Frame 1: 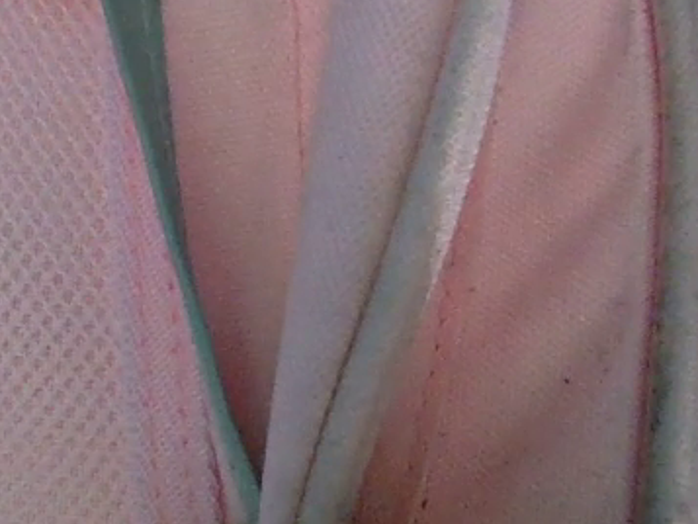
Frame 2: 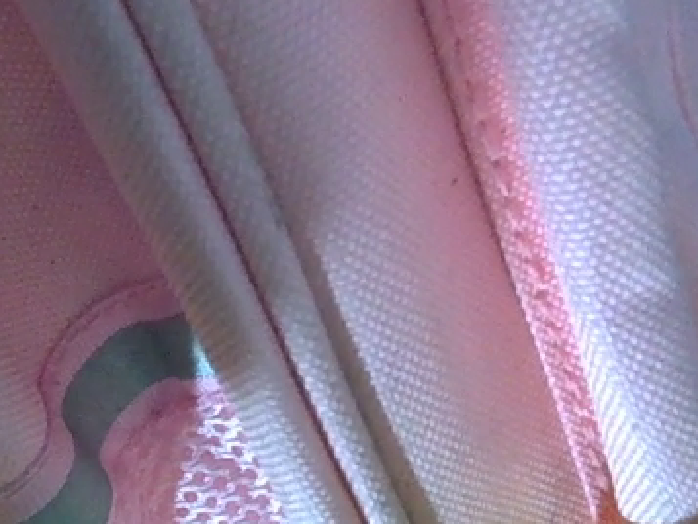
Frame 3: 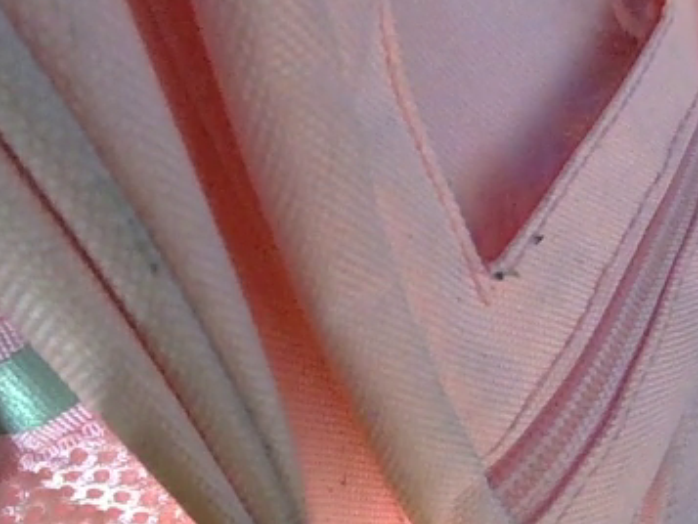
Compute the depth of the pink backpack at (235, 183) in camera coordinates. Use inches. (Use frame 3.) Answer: Roughly 3.4 inches.
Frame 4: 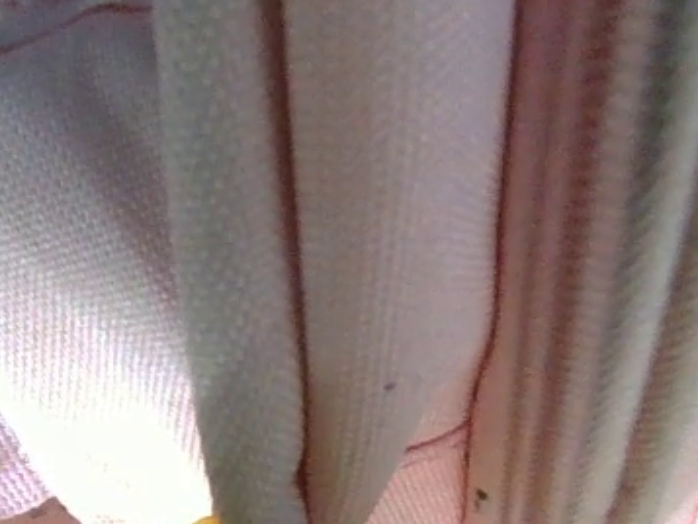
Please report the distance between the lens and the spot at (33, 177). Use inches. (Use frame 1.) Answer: Somewhere near 3.7 inches.
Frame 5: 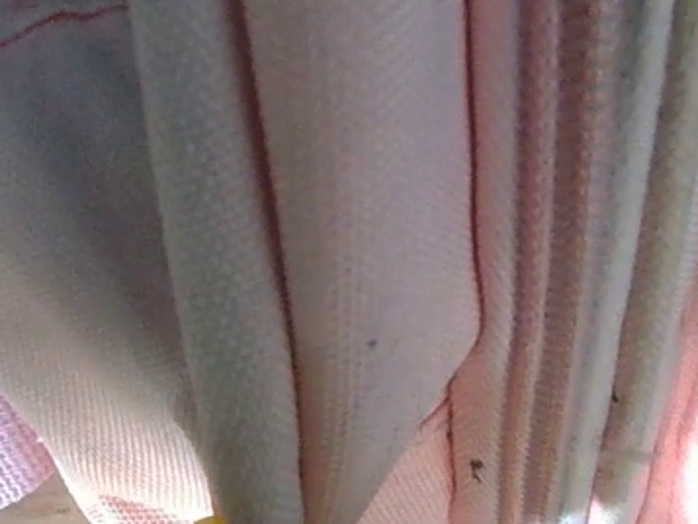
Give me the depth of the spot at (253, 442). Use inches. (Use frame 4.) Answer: Estimated at 2.7 inches.
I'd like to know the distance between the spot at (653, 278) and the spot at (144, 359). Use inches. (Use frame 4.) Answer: Estimated: 2.3 inches.
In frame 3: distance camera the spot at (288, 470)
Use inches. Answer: Depth: 3.0 inches.
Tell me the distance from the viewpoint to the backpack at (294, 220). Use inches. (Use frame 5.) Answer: The depth is 2.7 inches.
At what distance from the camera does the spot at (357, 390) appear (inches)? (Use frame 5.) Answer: 2.9 inches or so.
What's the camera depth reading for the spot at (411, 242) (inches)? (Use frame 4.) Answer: It's about 2.9 inches away.
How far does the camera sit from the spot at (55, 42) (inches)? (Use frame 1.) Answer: Around 3.8 inches.
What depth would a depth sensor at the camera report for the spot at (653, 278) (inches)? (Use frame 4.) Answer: It's about 3.5 inches away.
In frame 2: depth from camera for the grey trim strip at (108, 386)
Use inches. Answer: It's about 3.5 inches away.
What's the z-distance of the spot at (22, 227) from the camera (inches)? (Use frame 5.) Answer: 3.2 inches, roughly.
